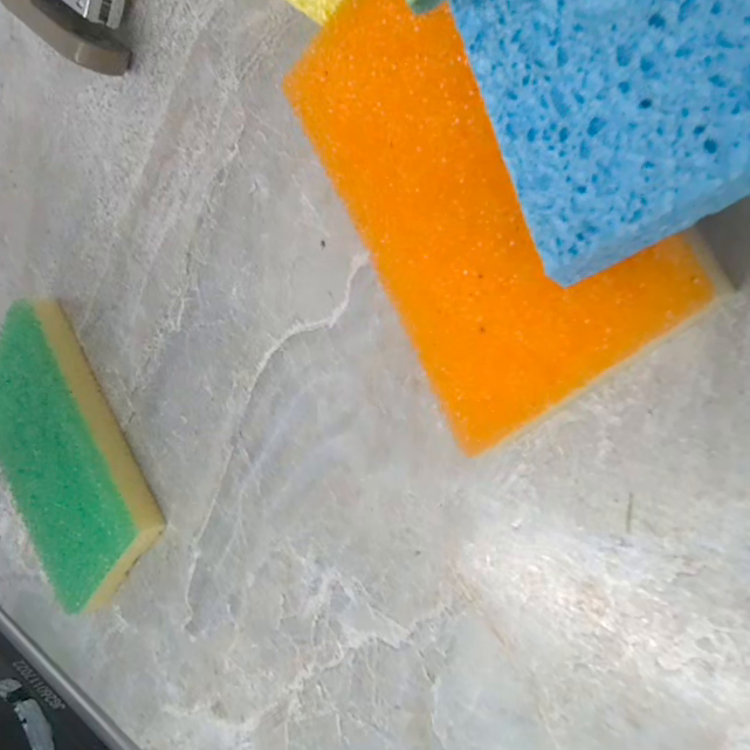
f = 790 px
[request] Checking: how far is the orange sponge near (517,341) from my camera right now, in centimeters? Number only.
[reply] 18.8
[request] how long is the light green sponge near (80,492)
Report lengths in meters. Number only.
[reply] 0.120
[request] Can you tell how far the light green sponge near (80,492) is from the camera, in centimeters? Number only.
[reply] 33.3
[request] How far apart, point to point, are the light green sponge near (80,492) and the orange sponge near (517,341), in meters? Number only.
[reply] 0.216
